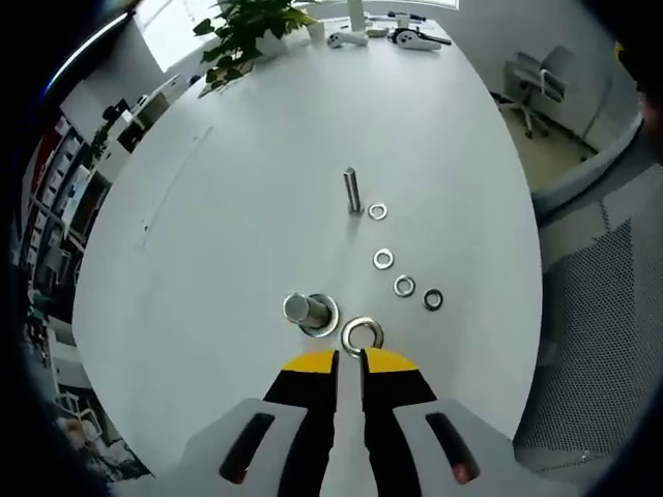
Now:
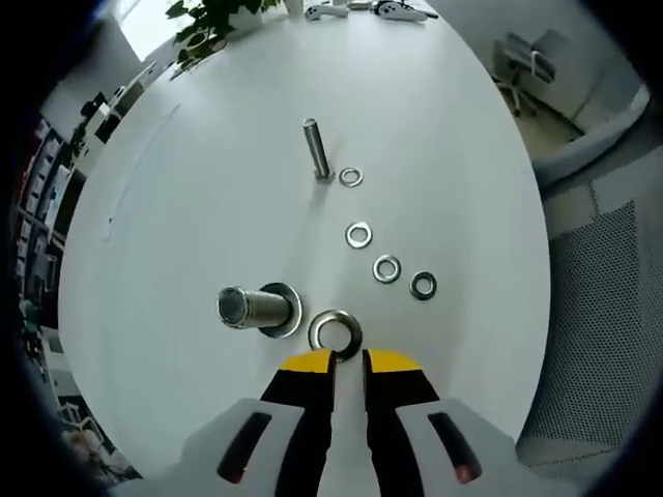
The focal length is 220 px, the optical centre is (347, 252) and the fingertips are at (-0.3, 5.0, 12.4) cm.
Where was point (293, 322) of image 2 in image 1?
[331, 324]
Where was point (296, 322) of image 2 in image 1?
[333, 325]
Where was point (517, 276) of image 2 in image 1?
[512, 294]
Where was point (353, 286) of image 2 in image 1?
[378, 298]
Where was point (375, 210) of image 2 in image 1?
[397, 239]
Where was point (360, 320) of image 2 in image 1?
[382, 326]
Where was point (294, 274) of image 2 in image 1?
[332, 288]
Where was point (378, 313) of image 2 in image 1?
[396, 320]
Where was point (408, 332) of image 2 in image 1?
[419, 337]
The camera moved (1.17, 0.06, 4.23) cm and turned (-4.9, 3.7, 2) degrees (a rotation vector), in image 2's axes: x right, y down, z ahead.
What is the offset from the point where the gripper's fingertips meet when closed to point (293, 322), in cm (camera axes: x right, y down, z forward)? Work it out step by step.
Match in image 1: (331, 324)
Lens distortion: too large to triangulate
Depth by eye ~ 13.2 cm
Right of the camera ~ -3.4 cm
Down from the camera ~ 4.5 cm
Offset = (right, down, depth) - fingertips = (-3.4, 4.5, 13.2) - (-0.3, 5.0, 12.4) = (-3.1, -0.5, 0.8) cm
Would the fingertips close on that exact spot? maybe
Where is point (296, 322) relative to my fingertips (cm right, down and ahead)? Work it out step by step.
Match in image 1: (333, 325)
Lens distortion: too large to triangulate
Depth by eye ~ 13.2 cm
Right of the camera ~ -3.2 cm
Down from the camera ~ 4.5 cm
Offset = (right, down, depth) - fingertips = (-3.2, 4.5, 13.2) - (-0.3, 5.0, 12.4) = (-2.9, -0.5, 0.8) cm
Would the fingertips close on that exact spot? maybe
